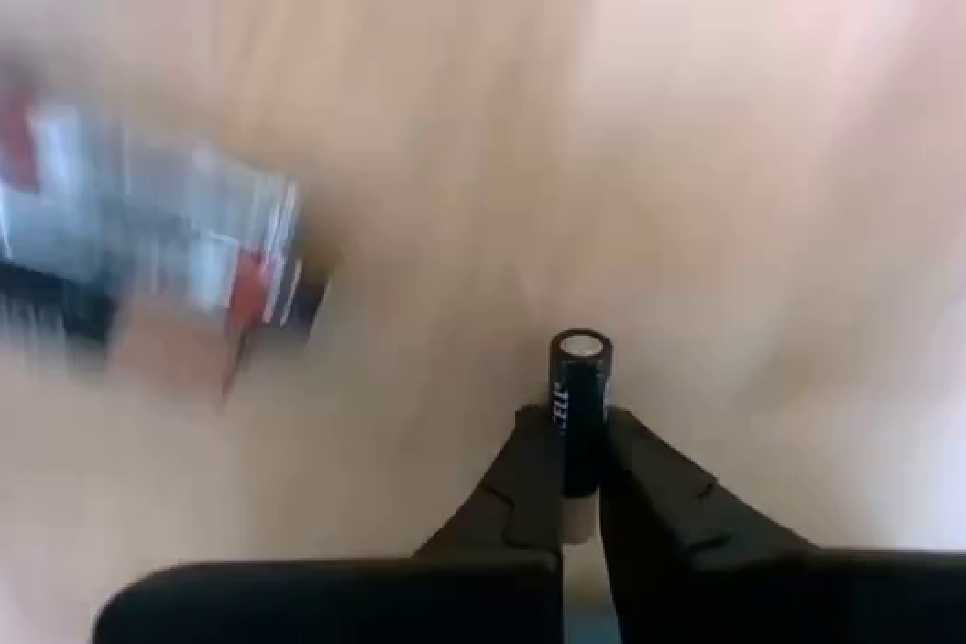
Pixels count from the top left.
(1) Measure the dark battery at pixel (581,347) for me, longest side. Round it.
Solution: around 1 inch
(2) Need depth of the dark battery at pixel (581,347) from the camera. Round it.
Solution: around 4 inches
